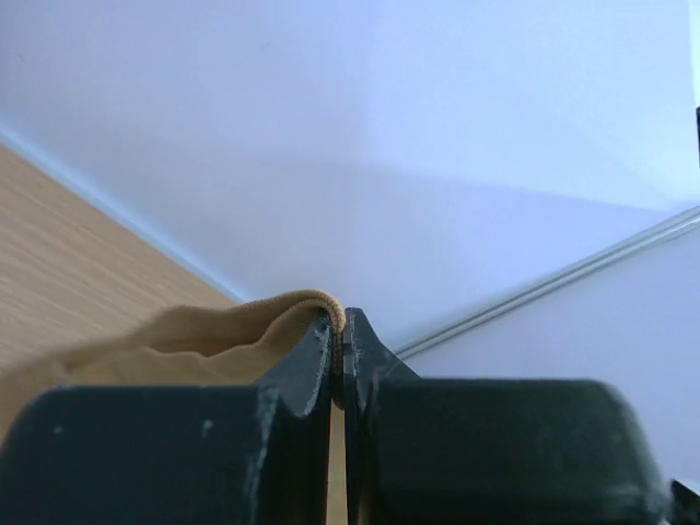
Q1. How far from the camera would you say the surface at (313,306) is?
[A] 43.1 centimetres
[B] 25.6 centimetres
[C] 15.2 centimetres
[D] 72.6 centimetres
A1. C

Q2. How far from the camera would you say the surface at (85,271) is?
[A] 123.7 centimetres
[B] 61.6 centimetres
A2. B

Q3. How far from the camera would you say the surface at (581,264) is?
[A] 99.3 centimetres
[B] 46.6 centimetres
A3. A

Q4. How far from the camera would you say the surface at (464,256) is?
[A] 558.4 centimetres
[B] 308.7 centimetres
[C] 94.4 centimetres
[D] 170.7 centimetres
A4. C

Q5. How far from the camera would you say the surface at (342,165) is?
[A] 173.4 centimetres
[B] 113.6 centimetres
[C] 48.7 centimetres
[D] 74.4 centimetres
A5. D

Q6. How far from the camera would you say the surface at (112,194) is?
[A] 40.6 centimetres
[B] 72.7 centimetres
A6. B

